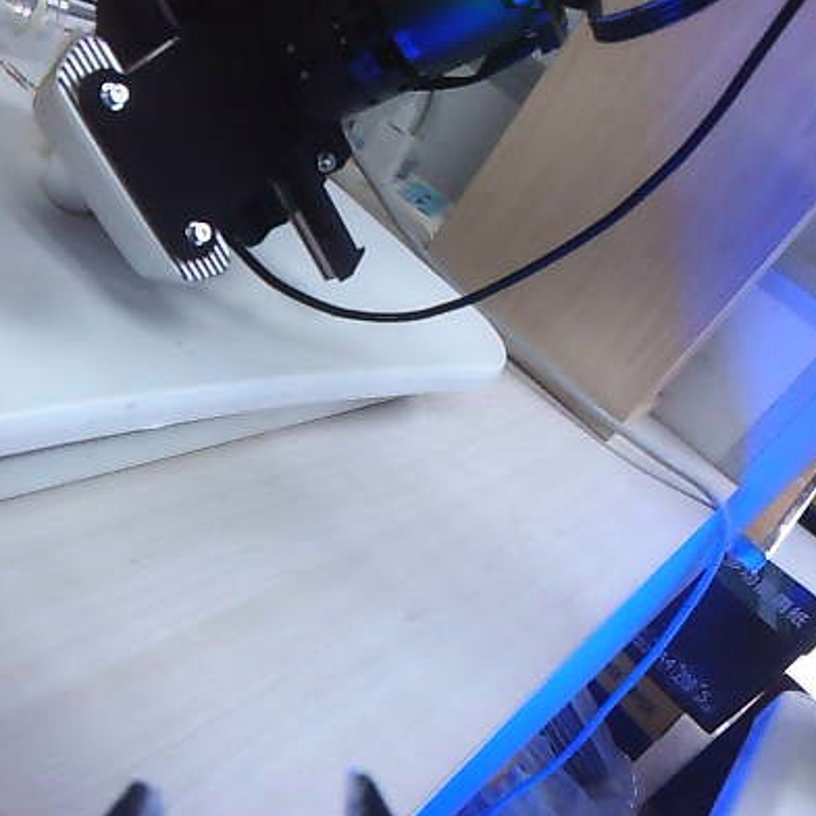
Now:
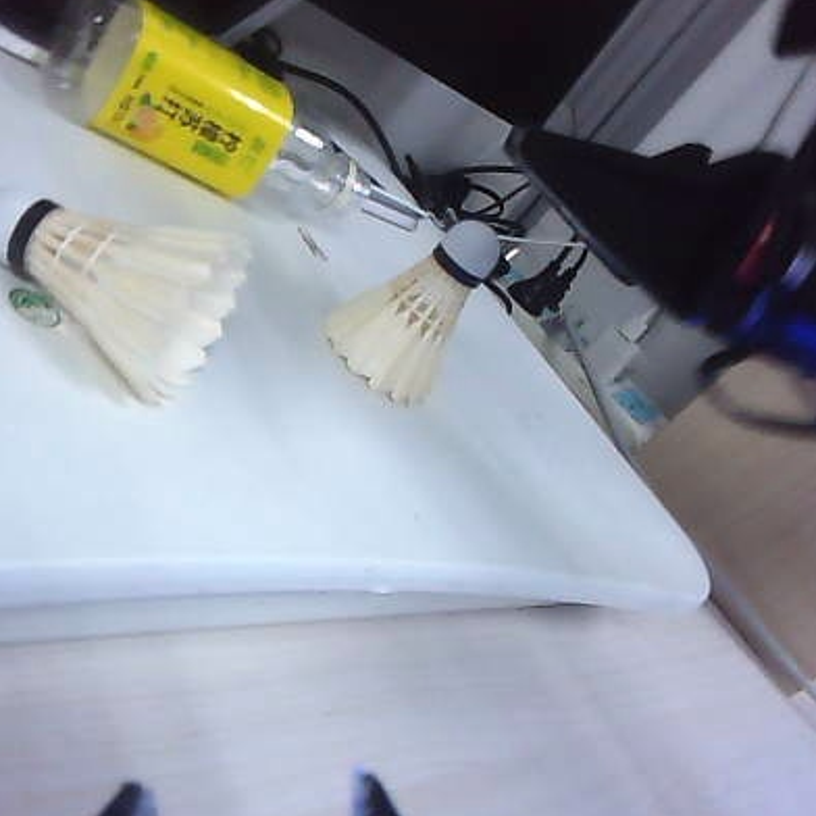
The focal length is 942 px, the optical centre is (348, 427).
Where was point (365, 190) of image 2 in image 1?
[62, 4]
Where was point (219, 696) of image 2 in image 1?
[2, 572]
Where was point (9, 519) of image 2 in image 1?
out of view
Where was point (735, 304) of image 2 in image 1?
moved
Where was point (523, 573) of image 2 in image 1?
[308, 378]
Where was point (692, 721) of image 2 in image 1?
[514, 483]
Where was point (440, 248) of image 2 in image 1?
hidden
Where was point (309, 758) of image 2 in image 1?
[116, 608]
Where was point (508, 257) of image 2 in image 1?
hidden
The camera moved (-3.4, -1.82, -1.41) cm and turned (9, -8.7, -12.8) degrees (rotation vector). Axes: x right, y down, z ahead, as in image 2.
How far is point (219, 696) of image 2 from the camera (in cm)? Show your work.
In image 1: (2, 572)
Lens distortion: small
Corrected for the turn = (2, 572) rotated by (-9, 8.7, 12.8) degrees = (109, 652)
Parallax in x = 109 - 219 = -110 px
Pixels from centre = 109 - 348 = -239 px
Depth = (focal length * move right - pixels from centre * move ahead) / parallax = (942 * (-3.4) - (-239) * (-1.41)) / (-110) = (-3202.8 - 336.99) / (-110) = -3539.79 / (-110) = 32.2 cm
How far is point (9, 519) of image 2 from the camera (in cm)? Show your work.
In image 1: out of view, so can't triangulate
Depth by eye: about 24.1 cm
